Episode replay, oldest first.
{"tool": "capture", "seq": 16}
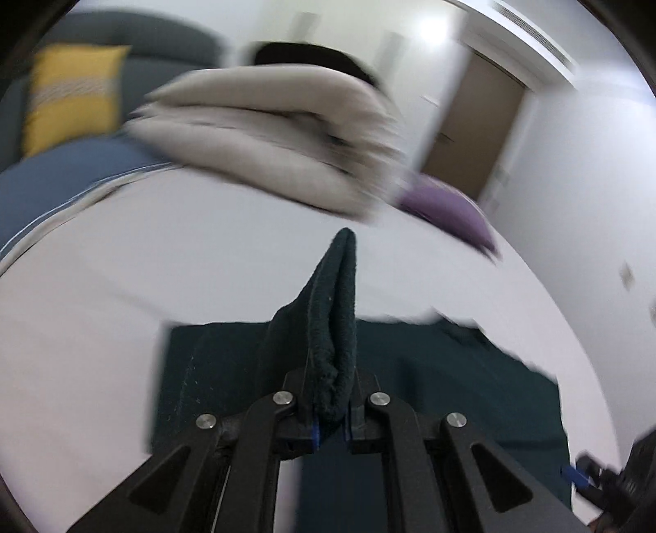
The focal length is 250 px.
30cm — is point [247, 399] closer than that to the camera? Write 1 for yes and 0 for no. 1
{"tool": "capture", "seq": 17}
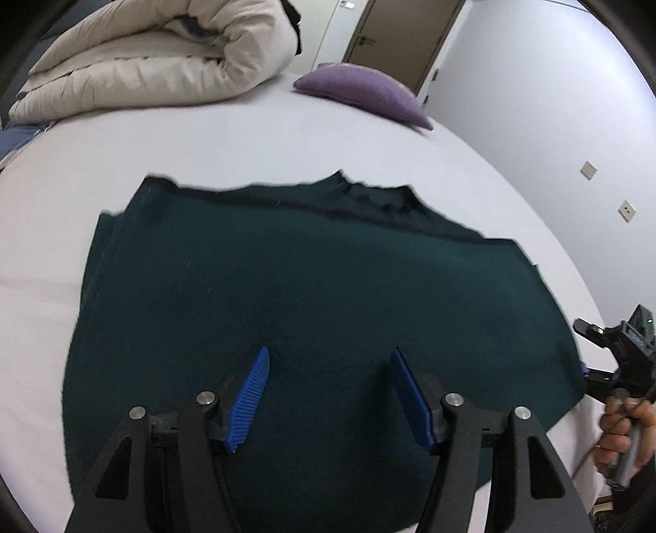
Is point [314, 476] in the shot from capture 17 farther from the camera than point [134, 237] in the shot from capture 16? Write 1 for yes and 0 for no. 0
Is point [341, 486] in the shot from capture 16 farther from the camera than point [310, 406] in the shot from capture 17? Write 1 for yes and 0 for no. 1
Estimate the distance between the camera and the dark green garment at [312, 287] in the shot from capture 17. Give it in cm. 15.5
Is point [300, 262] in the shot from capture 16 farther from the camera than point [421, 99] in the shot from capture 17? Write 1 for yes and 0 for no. 0
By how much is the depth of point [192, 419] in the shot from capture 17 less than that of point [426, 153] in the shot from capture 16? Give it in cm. 217.6
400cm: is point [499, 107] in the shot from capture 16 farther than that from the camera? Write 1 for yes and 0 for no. 0
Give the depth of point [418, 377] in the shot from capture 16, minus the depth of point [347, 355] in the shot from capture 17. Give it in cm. 14.7
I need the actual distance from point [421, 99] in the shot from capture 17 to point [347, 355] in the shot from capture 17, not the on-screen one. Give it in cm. 287.5
